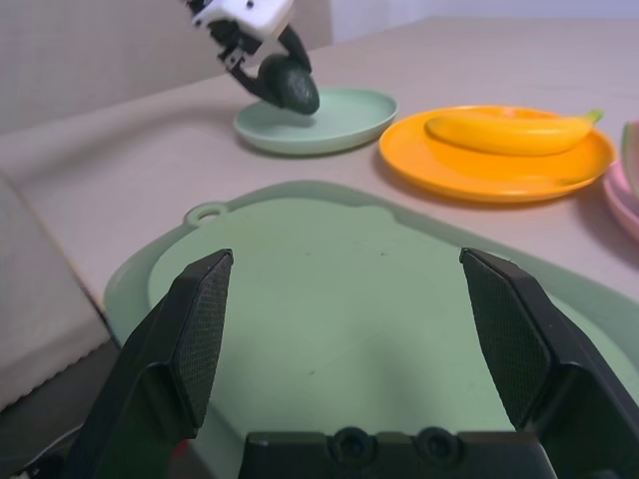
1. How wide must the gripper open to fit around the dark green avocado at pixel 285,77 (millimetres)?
Approximately 39 millimetres
